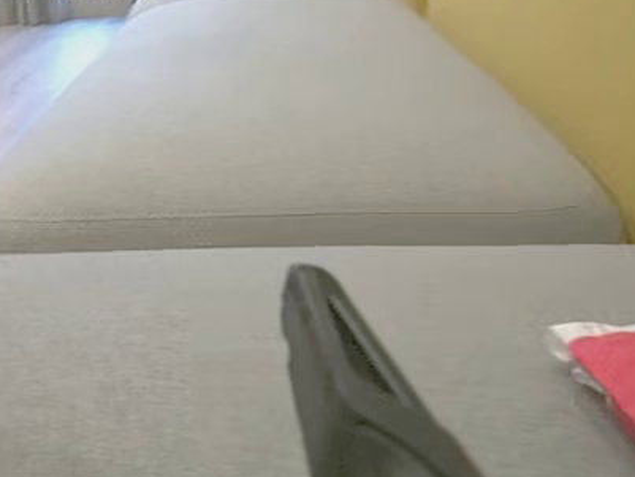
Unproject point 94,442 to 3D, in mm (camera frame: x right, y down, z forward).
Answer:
(-85, 79, 291)

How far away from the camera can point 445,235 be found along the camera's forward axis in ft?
2.11

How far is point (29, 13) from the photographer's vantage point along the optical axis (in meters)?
3.60

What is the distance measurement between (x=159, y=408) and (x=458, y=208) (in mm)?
385

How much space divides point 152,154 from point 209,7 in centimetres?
78.3

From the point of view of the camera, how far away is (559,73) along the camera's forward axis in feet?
2.90

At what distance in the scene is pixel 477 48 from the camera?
1.22m

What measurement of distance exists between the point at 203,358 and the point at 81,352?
57 millimetres

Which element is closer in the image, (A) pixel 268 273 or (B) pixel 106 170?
(A) pixel 268 273

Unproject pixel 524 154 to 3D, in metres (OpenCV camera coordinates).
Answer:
(0.169, -0.071, 0.725)

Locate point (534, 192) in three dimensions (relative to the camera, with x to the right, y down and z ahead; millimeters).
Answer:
(164, -36, 673)

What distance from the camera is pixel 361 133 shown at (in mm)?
728

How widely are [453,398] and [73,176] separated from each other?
1.429 ft

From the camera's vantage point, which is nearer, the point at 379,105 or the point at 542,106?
the point at 379,105

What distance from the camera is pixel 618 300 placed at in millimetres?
429

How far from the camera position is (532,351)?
37.5 centimetres

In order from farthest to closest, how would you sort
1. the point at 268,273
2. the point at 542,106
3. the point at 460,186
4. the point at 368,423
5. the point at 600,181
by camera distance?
the point at 542,106, the point at 600,181, the point at 460,186, the point at 268,273, the point at 368,423

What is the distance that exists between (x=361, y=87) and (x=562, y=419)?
0.59 meters

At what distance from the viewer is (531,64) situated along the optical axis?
96.6cm

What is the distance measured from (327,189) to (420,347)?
0.30 meters

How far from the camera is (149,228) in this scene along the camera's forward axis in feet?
2.05

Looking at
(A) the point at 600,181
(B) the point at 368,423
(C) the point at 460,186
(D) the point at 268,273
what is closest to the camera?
(B) the point at 368,423

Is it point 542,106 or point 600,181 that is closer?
point 600,181
